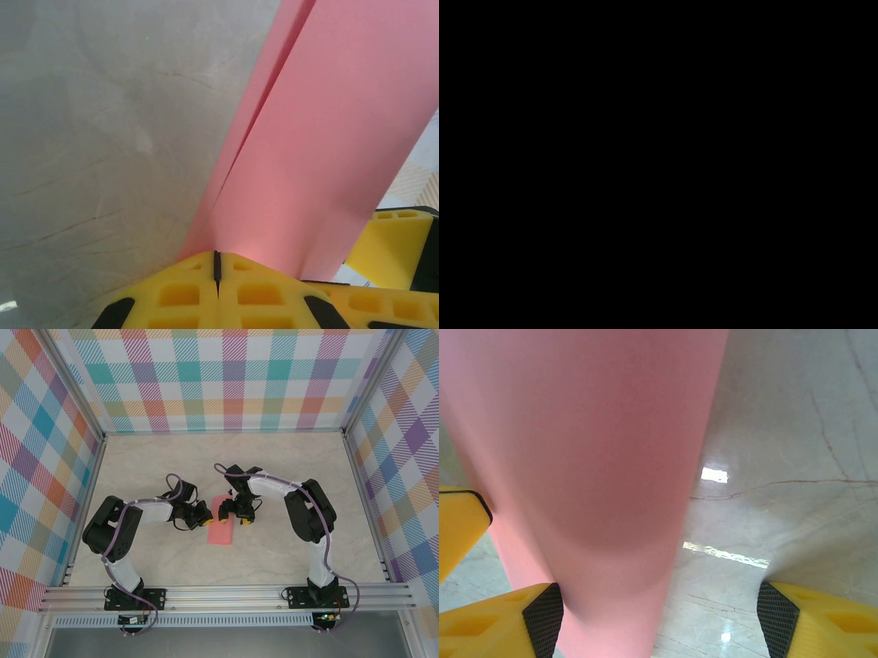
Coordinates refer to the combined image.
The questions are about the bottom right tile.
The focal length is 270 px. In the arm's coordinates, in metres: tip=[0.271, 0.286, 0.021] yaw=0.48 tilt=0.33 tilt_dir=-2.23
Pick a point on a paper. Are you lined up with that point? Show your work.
Paper: pixel (590, 466)
Where the gripper would land: (667, 572)
Offset right in the image ≈ -0.024 m
Offset up in the image ≈ 0.043 m
Image right, in the arm's axes = (cos(yaw), sin(yaw)) = (cos(0.48), sin(0.48)) = (0.887, 0.462)
Image up, in the arm's axes = (-sin(yaw), cos(yaw)) = (-0.462, 0.887)
Move = offset right × image right + offset up × image up = -0.024 × (0.887, 0.462) + 0.043 × (-0.462, 0.887) = (-0.041, 0.027) m
Target = tip + move = (0.271, 0.286) + (-0.041, 0.027) = (0.230, 0.313) m
Distance to move = √((-0.041)² + 0.027²) = 0.049 m
Lined up (within 0.02 m)? 0.049 ≥ 0.02, so no
